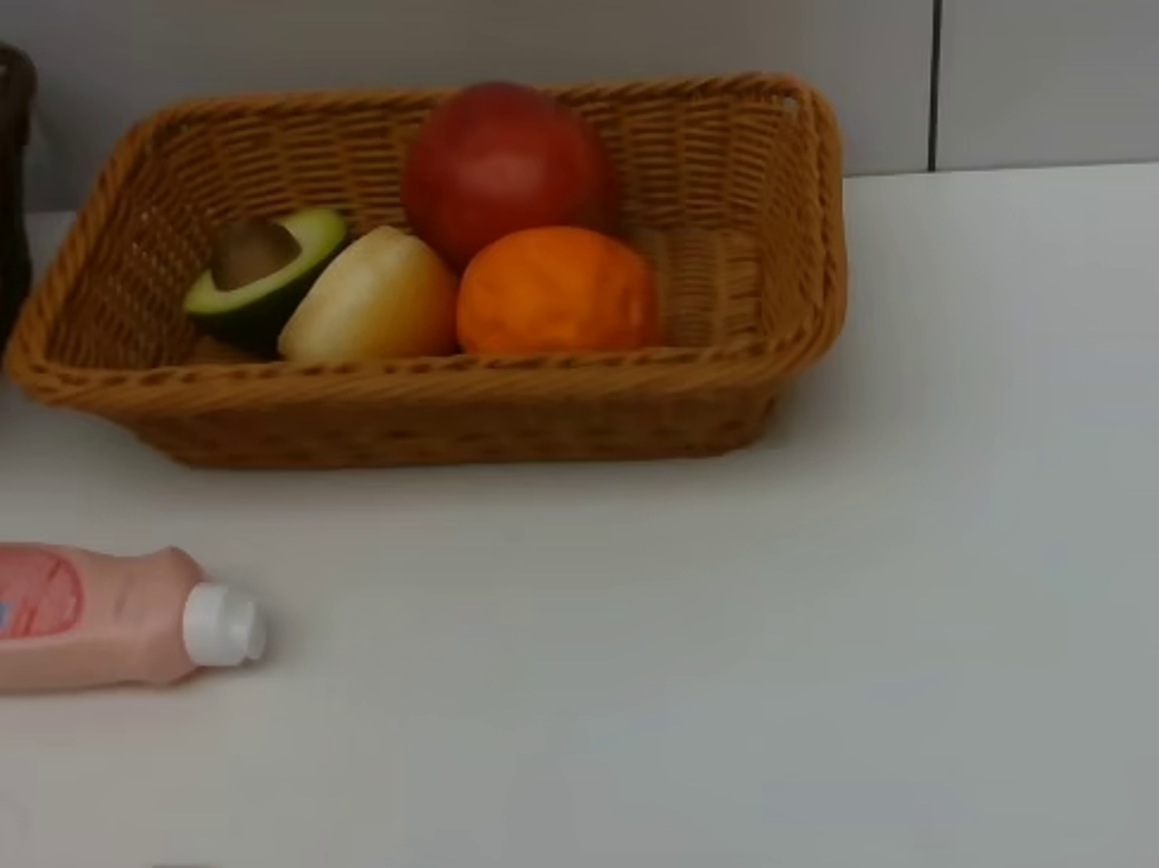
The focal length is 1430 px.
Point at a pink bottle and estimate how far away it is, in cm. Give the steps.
Pixel: (86, 617)
Edge pixels: (132, 557), (132, 681)
Apparent size = 681 - 557 = 124 px
Actual size ≈ 4.1 cm
Distance = focal length * actual size / apparent size = 1430 * 4.1 / 124 = 47.3 cm
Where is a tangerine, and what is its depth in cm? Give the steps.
Pixel: (553, 288)
Edge pixels: (461, 292), (656, 285)
Apparent size = sqrt((656 - 461)^2 + (292 - 285)^2) = 195 px
Actual size ≈ 7.0 cm
Distance = focal length * actual size / apparent size = 1430 * 7.0 / 195 = 51.3 cm
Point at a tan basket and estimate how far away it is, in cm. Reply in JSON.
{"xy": [727, 158], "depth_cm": 61.1}
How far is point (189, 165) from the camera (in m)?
0.600
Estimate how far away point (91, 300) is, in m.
0.529
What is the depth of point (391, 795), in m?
0.437
